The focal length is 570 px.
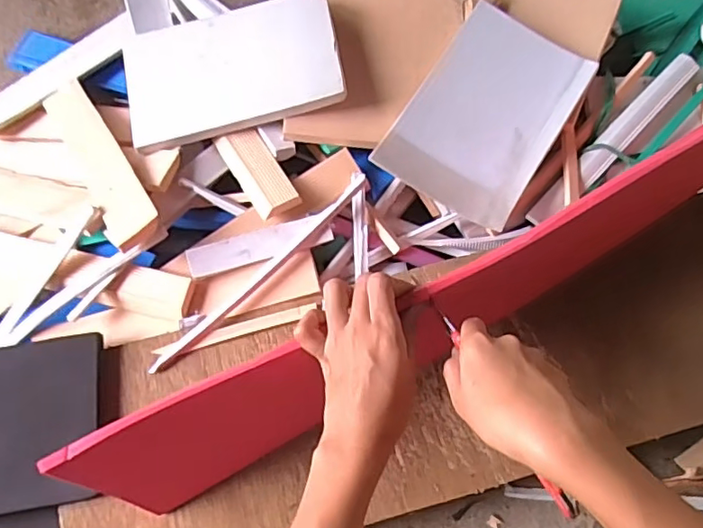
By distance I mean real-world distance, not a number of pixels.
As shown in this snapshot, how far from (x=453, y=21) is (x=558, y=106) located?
152 mm

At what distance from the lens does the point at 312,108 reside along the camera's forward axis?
1.999 feet

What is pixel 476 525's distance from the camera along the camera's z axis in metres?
0.549

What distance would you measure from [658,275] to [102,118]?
2.037 ft

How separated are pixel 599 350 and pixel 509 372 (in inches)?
10.16

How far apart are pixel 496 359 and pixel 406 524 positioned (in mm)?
302

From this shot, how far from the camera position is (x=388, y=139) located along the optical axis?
23.38 inches

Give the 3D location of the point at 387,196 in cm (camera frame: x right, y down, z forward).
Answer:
(4.1, -7.1, 61.8)

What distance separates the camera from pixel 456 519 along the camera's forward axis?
0.554 metres

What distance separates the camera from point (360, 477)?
1.124 ft

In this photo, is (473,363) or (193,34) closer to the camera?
(473,363)

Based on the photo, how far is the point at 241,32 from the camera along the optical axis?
0.642m

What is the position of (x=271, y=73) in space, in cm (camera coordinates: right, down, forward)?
(-7.9, -19.5, 62.0)

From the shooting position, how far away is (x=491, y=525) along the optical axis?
54.7cm

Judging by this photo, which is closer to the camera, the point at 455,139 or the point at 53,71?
the point at 455,139

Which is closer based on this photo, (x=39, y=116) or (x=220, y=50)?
(x=220, y=50)

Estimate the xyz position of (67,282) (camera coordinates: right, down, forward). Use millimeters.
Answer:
(-282, 21, 608)

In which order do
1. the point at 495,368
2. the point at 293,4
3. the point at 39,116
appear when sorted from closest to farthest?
the point at 495,368 < the point at 293,4 < the point at 39,116

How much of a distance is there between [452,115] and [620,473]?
0.436 metres

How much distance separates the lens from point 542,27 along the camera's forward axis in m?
0.690

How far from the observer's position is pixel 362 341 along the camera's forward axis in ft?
1.237

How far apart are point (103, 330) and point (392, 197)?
321 millimetres

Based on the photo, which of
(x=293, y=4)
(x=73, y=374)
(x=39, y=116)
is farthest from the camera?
(x=39, y=116)
